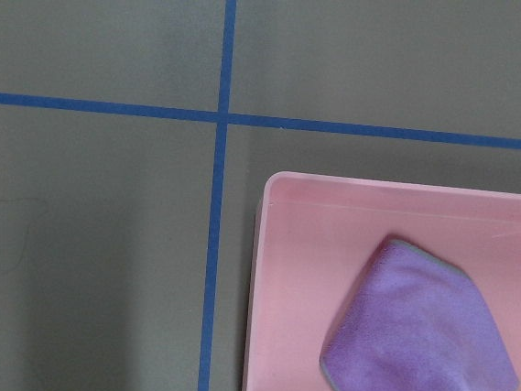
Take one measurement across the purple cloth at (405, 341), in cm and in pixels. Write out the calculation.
Actual size ≈ 16.3 cm
Edge pixels: (329, 380), (484, 302)
Size in pixels = sqrt((484 - 329)^2 + (380 - 302)^2) = 174 px
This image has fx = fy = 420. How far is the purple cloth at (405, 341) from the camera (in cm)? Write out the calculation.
Distance = focal length * actual size / size in pixels = 420 * 16.3 / 174 = 39.3 cm
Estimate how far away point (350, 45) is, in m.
0.41
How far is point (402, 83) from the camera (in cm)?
41.5
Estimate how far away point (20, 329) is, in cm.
37.9
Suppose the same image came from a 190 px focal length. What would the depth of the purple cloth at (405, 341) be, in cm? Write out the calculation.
Distance = focal length * actual size / size in pixels = 190 * 16.3 / 174 = 17.8 cm
